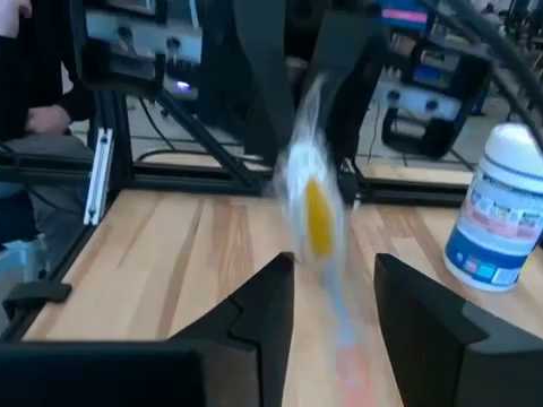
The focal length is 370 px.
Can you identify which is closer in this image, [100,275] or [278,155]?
[278,155]

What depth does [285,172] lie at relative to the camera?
3.68 inches

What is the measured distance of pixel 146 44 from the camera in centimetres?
16.0

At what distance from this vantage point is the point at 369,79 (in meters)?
0.15

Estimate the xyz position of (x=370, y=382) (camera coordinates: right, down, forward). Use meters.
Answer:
(0.101, 0.183, 0.367)

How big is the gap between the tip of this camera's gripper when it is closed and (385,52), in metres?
0.10

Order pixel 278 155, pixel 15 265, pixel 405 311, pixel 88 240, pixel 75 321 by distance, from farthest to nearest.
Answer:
pixel 15 265, pixel 88 240, pixel 75 321, pixel 278 155, pixel 405 311

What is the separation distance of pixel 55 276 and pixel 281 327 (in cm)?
47.6

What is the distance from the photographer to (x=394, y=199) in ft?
2.26

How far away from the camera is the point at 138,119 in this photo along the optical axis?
658mm

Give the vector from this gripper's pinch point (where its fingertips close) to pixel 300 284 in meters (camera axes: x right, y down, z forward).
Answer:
(0.020, 0.088, 0.377)

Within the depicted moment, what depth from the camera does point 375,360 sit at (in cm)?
39.1

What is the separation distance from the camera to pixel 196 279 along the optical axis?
0.48 meters

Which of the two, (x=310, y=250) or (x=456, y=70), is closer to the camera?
(x=310, y=250)

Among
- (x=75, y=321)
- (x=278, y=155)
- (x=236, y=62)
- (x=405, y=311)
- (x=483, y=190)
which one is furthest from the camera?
(x=483, y=190)

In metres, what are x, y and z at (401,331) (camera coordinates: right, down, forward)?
(0.029, 0.029, 0.081)

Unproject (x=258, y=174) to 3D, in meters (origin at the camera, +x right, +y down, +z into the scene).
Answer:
(-0.023, -0.054, 0.697)

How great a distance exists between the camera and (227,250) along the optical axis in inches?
21.08

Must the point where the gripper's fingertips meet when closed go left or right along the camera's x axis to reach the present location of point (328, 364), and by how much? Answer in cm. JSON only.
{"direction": "right", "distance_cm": 4.2}

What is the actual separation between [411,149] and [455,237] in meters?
0.38

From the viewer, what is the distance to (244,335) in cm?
6.2

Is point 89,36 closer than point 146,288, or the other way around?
point 89,36

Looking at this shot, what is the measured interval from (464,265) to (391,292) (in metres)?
0.48

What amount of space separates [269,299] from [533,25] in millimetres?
5599

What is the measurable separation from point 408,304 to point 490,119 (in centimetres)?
525.5

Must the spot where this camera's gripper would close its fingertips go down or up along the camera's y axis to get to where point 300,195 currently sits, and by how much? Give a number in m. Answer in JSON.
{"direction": "up", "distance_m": 0.021}

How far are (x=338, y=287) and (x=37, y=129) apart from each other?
939 mm
